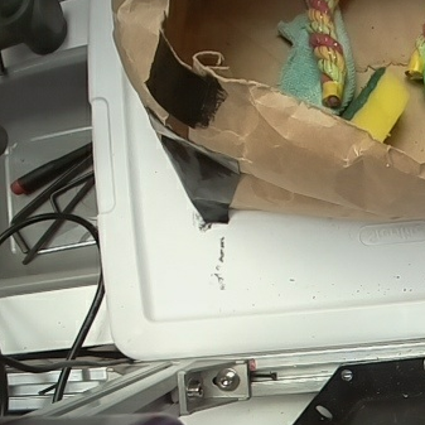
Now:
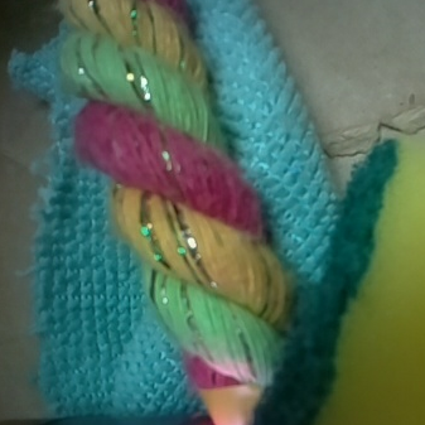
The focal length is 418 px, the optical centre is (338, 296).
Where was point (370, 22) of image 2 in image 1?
[371, 40]
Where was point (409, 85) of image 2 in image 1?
[377, 58]
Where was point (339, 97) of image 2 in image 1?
[359, 57]
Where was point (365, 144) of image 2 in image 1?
[363, 70]
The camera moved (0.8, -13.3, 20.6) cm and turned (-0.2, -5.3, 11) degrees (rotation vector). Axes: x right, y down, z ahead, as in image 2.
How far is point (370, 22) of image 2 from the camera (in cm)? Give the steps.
Match in image 1: (371, 40)
Lens distortion: too large to triangulate
Estimated depth ≈ 7.4 cm
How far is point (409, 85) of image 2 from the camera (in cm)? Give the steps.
Match in image 1: (377, 58)
Lens distortion: too large to triangulate
Estimated depth ≈ 7.4 cm
